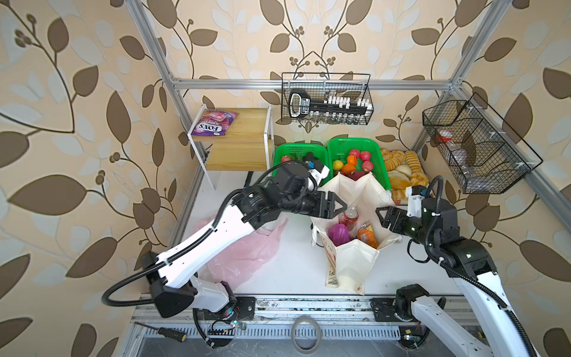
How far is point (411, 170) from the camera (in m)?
1.089
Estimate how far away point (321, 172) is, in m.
0.575
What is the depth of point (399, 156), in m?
1.153
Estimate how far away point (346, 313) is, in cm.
74.9
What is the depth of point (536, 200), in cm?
62.5
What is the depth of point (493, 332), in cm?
40.6
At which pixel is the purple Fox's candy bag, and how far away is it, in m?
(213, 122), 0.851 m
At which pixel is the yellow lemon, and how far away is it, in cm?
(338, 164), 112.5 cm
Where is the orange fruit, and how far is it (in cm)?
(351, 159), 113.8 cm
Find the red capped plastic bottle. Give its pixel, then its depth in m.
(445, 136), 0.818 m
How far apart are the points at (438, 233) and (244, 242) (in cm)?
65.2
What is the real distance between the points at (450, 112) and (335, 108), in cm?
53.9
